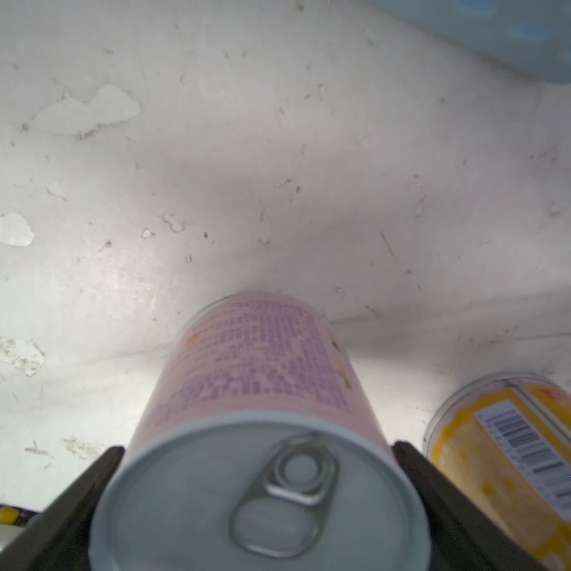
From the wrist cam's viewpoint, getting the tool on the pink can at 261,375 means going up.
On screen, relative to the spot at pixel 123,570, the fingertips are higher.
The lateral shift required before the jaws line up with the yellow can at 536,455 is 8.9 cm to the right.
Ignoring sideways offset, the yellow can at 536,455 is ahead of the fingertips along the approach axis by 0.6 cm.
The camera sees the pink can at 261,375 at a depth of 7.4 cm.
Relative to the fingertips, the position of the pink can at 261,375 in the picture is higher.
